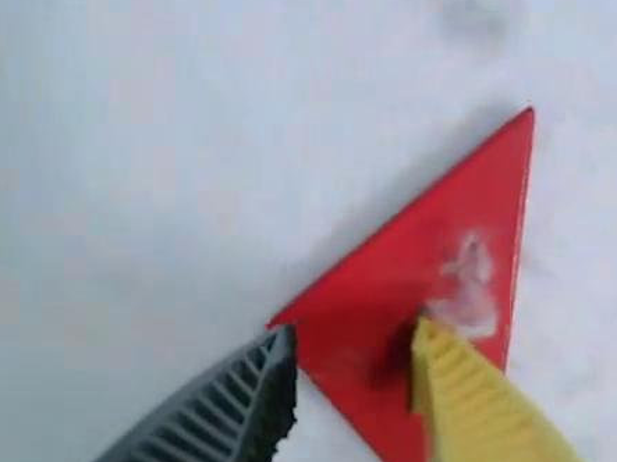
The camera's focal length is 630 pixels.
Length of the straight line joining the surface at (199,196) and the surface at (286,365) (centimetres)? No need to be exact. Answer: Roughly 4 cm in a straight line.
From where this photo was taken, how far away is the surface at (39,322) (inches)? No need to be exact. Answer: Its depth is about 5 in.
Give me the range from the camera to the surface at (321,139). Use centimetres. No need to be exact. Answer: Approximately 12 cm.
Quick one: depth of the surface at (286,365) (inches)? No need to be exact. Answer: It's roughly 5 in from the lens.
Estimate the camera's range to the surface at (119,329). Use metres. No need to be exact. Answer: It's roughly 0.13 m from the lens.
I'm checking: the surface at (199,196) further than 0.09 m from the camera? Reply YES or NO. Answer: YES
